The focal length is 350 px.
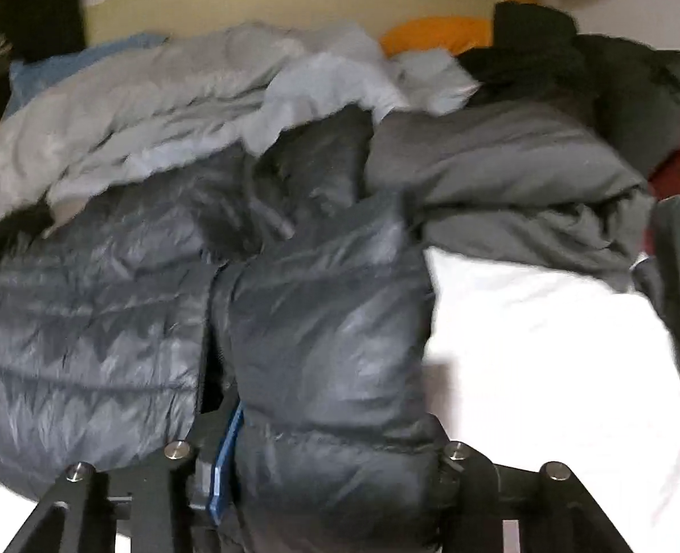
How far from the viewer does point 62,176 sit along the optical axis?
1.851ft

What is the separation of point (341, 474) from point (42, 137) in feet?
2.904

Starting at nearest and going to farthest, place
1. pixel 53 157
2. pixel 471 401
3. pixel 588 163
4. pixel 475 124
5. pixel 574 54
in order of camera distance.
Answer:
pixel 471 401 < pixel 588 163 < pixel 475 124 < pixel 574 54 < pixel 53 157

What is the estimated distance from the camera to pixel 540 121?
0.276m

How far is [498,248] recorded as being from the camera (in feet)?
0.879

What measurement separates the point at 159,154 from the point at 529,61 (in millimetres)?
636

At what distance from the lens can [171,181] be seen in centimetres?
31.2

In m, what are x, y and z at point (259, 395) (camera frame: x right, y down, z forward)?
(-0.022, 0.032, 0.089)

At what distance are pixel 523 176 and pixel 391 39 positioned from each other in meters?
0.796

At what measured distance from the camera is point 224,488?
2.72 inches

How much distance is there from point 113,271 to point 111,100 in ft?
1.912

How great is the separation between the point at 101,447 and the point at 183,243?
15.9 centimetres

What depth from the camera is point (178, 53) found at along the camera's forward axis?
67.7cm

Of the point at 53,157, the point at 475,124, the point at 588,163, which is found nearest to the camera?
the point at 588,163

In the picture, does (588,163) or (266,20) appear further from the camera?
(266,20)

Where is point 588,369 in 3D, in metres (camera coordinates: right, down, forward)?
(0.158, 0.056, 0.176)

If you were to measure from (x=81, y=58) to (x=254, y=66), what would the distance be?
27.75 inches

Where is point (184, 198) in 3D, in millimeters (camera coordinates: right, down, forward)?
(-131, -68, 271)

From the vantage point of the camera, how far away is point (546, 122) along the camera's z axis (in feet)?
0.895

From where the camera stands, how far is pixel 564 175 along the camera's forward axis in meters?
0.222

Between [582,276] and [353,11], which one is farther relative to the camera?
[353,11]

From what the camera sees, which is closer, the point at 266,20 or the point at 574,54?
the point at 574,54

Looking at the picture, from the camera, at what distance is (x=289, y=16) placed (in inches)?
32.77
